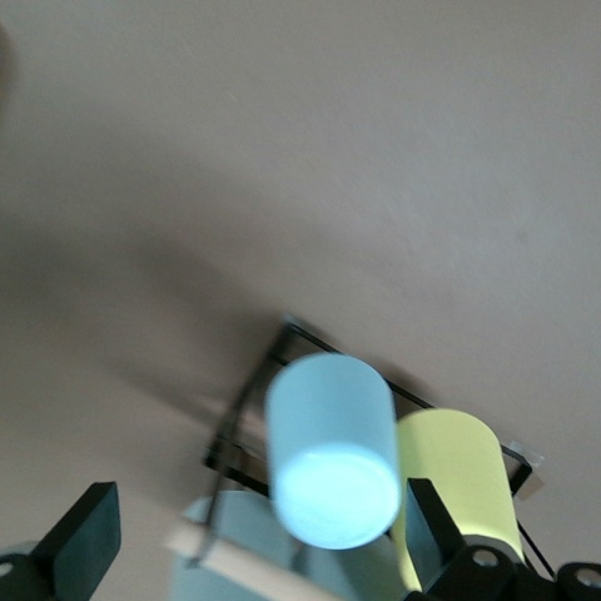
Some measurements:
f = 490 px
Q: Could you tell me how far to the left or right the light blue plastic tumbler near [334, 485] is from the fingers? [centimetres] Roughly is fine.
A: Right: 3cm.
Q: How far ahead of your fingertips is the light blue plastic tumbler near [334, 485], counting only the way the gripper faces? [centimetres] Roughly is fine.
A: 5cm.
